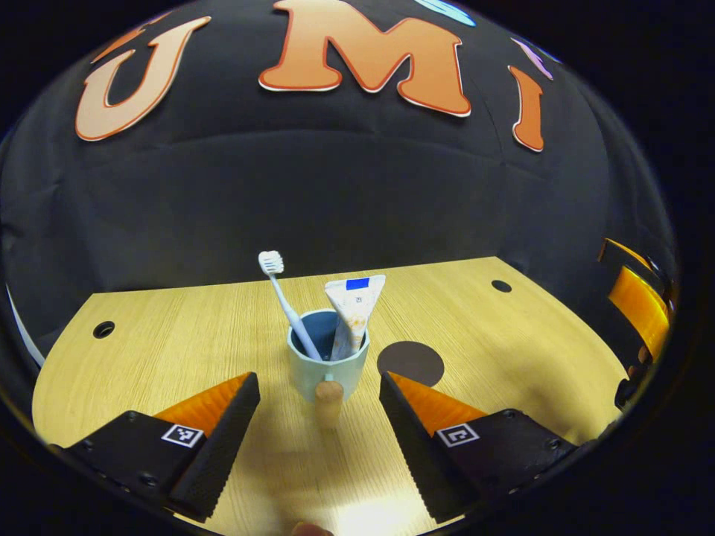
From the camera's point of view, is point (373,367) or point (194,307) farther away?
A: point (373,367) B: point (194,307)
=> B
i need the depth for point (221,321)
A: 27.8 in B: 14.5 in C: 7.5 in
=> B
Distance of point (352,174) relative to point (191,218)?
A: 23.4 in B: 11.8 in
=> B
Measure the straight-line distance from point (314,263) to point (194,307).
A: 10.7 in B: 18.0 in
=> A
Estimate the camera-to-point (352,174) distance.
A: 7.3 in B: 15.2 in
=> B
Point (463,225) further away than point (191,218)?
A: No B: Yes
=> B
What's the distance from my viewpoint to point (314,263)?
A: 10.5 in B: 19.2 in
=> B
